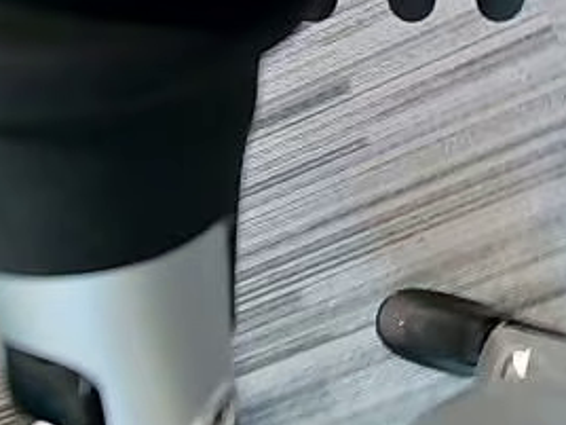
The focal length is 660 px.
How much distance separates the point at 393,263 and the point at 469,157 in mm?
124

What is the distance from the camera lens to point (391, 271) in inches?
25.09

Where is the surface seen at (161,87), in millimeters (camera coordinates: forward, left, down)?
(64, 11, -12)

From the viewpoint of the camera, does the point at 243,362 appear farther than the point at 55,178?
Yes

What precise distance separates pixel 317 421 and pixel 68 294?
59.7 centimetres

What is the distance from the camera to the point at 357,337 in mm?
643

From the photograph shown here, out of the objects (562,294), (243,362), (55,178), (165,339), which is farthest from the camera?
(243,362)

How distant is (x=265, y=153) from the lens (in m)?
0.708

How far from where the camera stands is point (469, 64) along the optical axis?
24.86 inches

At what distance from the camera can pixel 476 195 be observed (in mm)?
614

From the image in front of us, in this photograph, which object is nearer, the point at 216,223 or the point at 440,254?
the point at 216,223

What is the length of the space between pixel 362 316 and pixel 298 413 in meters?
0.107

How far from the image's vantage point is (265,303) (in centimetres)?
68.5

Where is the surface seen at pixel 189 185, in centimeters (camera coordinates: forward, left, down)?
(7.4, 1.0, -0.3)

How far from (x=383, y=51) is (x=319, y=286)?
0.804 feet

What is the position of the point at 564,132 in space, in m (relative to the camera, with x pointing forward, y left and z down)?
(0.588, -0.259, -0.073)

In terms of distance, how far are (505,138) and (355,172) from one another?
0.151 m

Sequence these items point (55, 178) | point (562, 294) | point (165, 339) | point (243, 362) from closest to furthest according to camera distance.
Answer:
point (55, 178), point (165, 339), point (562, 294), point (243, 362)

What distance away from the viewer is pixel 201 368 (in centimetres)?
9.8

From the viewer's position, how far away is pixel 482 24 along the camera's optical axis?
632mm

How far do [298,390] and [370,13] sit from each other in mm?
382

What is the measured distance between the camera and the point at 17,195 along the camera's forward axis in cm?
6.9

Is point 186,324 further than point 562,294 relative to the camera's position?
No
